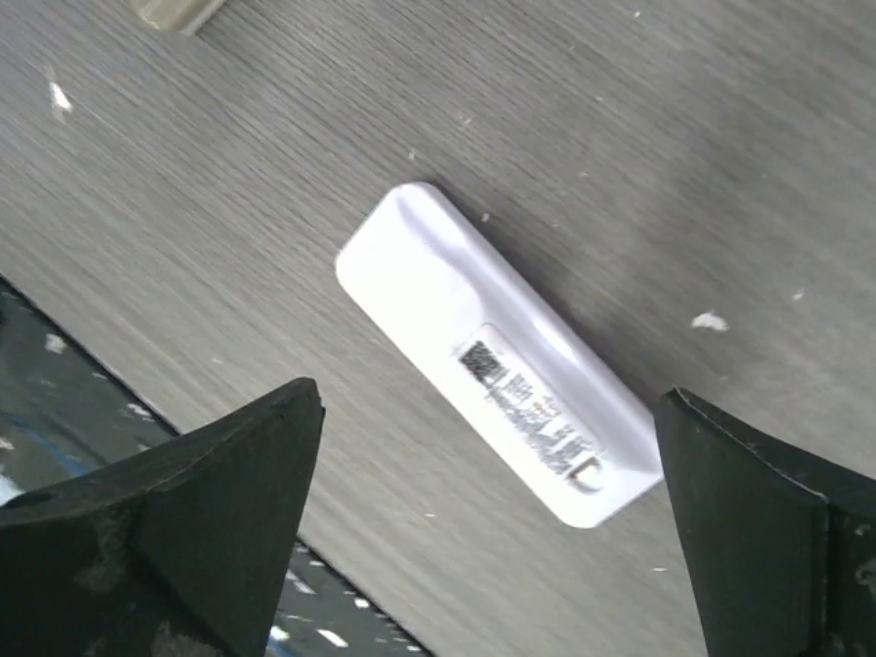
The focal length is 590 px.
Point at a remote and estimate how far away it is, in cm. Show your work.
Pixel: (435, 281)
Edge pixels: (368, 216), (636, 498)
Apparent size = √((636 − 368)² + (498 − 216)²) = 389 px
Actual size ≈ 13.1 cm
Depth = focal length × actual size / apparent size = 590 × 13.1 / 389 = 19.9 cm
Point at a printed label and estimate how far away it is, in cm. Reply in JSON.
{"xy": [504, 359], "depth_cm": 19.6}
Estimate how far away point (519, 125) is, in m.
0.196
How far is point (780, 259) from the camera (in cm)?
18.2
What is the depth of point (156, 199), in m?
0.249
